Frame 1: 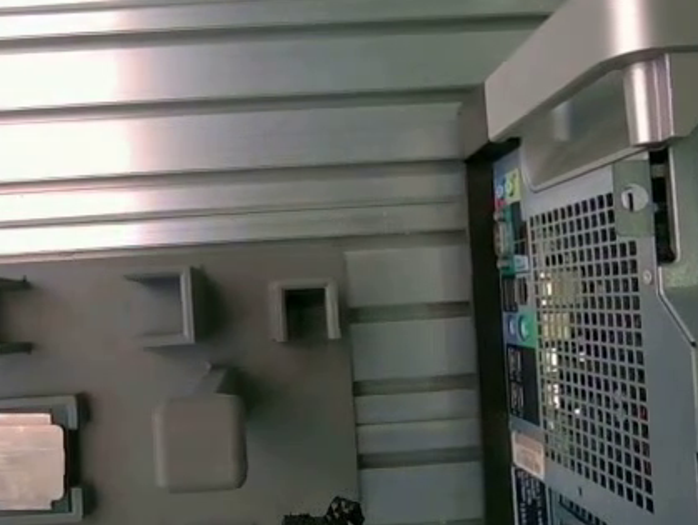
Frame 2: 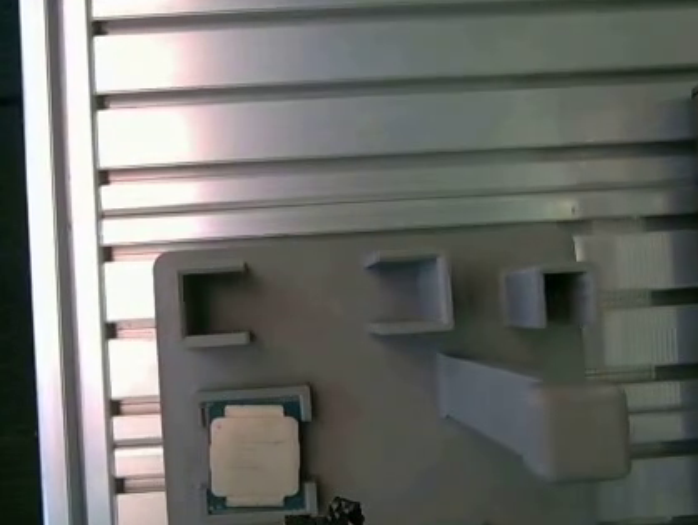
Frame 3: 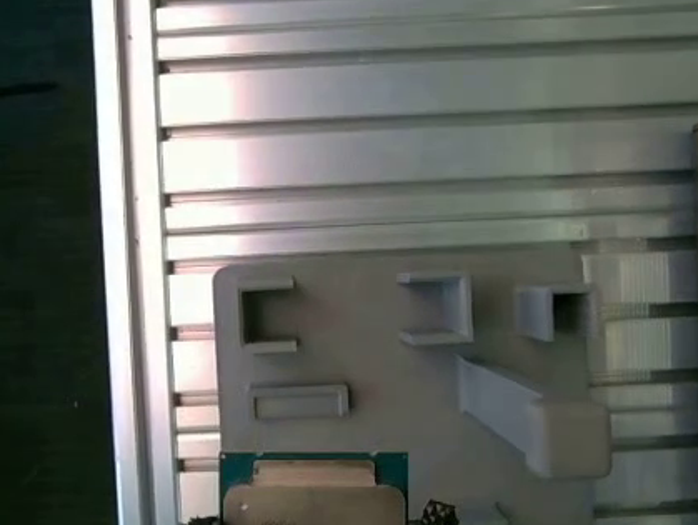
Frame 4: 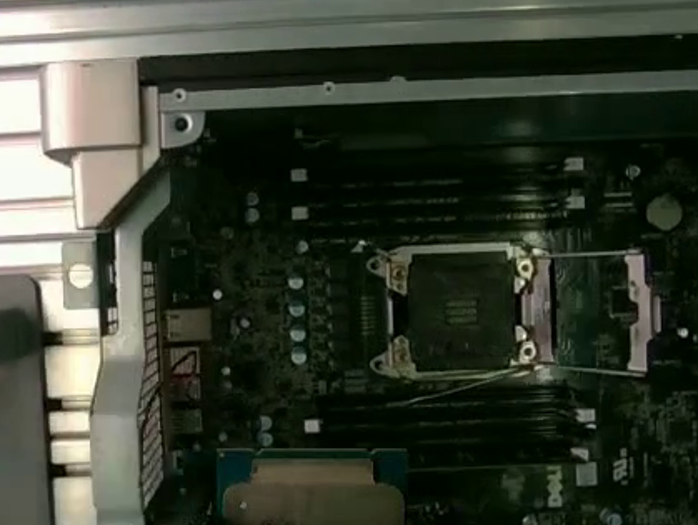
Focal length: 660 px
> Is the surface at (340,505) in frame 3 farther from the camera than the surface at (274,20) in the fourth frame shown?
nope
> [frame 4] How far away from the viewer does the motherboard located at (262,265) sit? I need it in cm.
36.8
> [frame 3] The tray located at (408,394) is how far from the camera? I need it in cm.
39.3
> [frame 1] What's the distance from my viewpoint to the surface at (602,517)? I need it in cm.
26.2
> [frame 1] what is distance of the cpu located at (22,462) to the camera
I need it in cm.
31.5
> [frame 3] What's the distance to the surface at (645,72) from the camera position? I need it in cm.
41.5
